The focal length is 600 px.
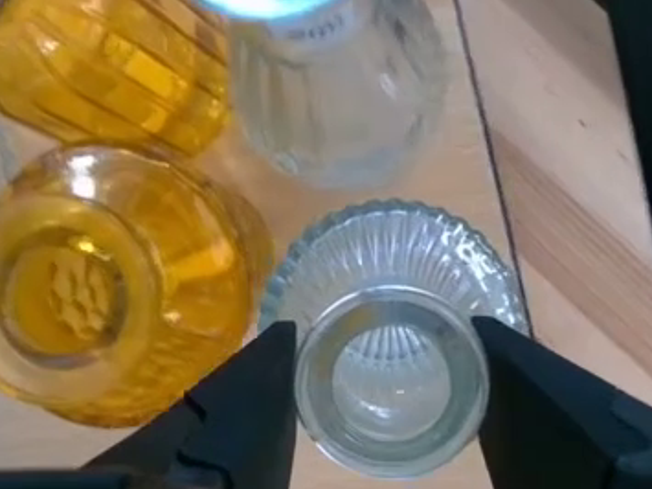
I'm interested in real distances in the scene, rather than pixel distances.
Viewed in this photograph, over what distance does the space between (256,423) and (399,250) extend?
5.9cm

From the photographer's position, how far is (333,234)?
12.4cm

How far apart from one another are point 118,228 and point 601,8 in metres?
0.221

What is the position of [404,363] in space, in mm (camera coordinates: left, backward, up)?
(-13, -100, -20)

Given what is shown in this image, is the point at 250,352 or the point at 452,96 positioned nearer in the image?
the point at 250,352

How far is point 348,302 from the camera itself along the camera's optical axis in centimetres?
9.9

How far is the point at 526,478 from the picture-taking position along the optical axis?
80 millimetres

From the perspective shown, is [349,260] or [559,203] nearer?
[349,260]

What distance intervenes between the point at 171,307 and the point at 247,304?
0.026 metres

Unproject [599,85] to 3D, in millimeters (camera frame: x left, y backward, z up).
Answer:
(-115, -249, 67)

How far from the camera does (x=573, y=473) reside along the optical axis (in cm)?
6.8

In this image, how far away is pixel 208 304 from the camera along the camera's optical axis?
5.46 inches

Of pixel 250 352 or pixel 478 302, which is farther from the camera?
pixel 478 302

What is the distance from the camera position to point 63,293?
0.126 metres

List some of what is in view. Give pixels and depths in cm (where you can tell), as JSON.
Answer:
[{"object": "ribbed clear vase", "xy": [465, 261]}, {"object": "amber vase", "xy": [87, 296], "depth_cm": 12.6}]

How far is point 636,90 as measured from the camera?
77mm

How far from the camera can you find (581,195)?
9.93 inches

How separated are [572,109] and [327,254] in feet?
0.573
